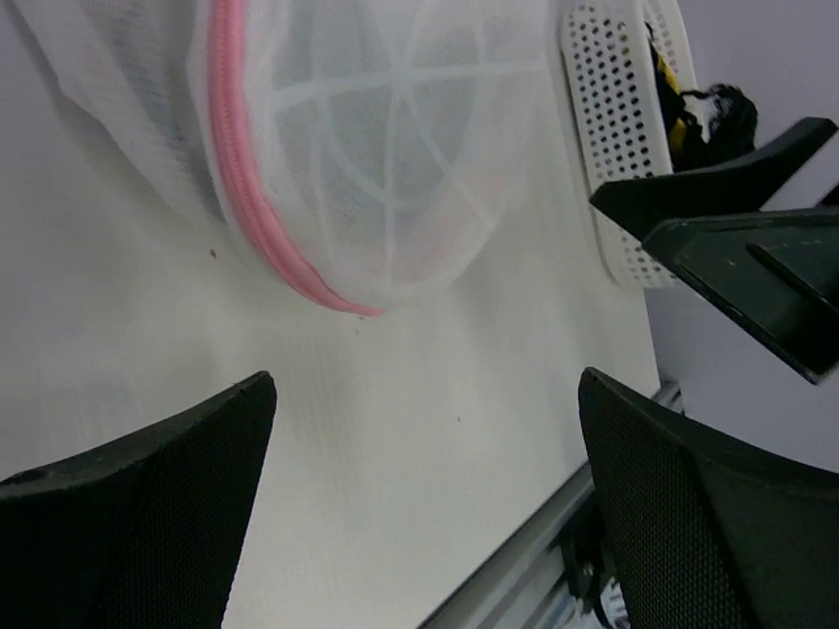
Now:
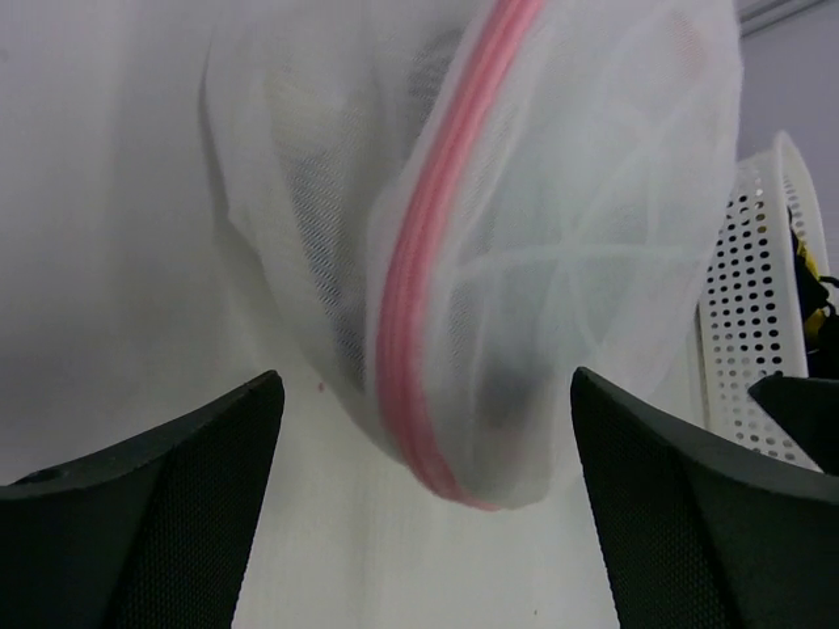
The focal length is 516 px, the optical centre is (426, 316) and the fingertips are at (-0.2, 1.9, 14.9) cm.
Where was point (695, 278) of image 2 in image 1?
[533, 90]
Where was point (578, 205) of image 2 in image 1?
[401, 28]
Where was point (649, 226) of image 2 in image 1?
[478, 45]
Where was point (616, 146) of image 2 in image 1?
out of view
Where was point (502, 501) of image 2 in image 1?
[380, 303]
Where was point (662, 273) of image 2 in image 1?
[501, 89]
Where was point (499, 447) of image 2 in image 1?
[366, 257]
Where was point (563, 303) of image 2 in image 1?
[406, 128]
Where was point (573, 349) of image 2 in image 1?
[426, 171]
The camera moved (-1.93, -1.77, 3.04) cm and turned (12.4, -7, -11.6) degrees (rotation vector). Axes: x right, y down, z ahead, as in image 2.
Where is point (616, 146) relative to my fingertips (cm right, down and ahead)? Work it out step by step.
Same point in image 1: out of view, so can't triangulate
Depth ~ 14.9 cm
Right of the camera = (x - centre x) * depth / focal length = (616 - 426) * 14.9 / 516 = 5.5 cm
Down from the camera = (y - centre y) * depth / focal length = (146 - 316) * 14.9 / 516 = -4.9 cm
From the fingertips = (right, down, depth) - fingertips = (5.5, -4.9, 14.9) - (-0.2, 1.9, 14.9) = (5.7, -6.8, 0.0) cm
Between the fingers? no
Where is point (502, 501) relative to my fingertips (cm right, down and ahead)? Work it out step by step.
Same point in image 1: (380, 303)
Lens distortion: small
Corrected for the turn = (380, 303) rotated by (-12.4, 7, 11.6) degrees = (435, 412)
Disparity in y = 412 - 501 = -89 px
Pixels from centre = 412 - 316 = 96 px
Depth = (focal length * move down - pixels from centre * move ahead) / disparity = (516 * (-1.77) - 96 * 3.04) / (-89) = (-913.32 - 291.84) / (-89) = -1205.16 / (-89) = 13.5 cm
Right of the camera = (x - centre x) * depth / focal length = (502 - 426) * 13.5 / 516 = 2.0 cm
Down from the camera = (y - centre y) * depth / focal length = (501 - 316) * 13.5 / 516 = 4.8 cm
From the fingertips = (right, down, depth) - fingertips = (2.0, 4.8, 13.5) - (-0.2, 1.9, 14.9) = (2.2, 2.9, -1.4) cm
Between the fingers? maybe
